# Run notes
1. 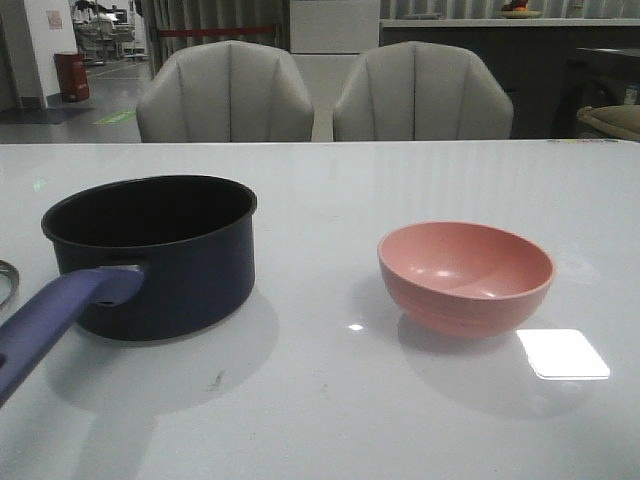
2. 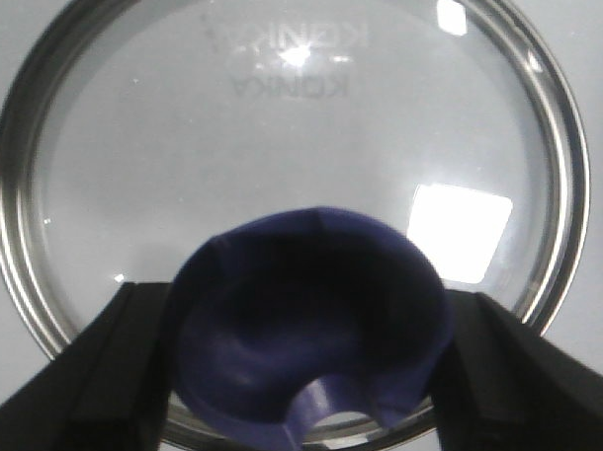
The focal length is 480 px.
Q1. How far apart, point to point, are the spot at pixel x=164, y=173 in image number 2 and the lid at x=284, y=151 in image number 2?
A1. ~0.038 meters

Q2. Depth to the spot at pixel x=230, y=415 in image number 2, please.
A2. ~0.100 meters

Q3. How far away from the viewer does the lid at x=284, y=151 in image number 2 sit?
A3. ~0.148 meters

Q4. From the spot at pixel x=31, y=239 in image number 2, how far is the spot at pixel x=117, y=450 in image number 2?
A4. ~0.105 meters

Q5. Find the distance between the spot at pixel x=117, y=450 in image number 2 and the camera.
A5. ~0.075 meters

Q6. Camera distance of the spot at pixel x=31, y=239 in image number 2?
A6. ~0.156 meters

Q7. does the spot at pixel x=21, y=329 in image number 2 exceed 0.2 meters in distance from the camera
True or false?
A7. False

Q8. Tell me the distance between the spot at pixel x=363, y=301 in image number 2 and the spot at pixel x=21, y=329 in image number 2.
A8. ~0.128 meters

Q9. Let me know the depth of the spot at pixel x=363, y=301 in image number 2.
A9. ~0.105 meters

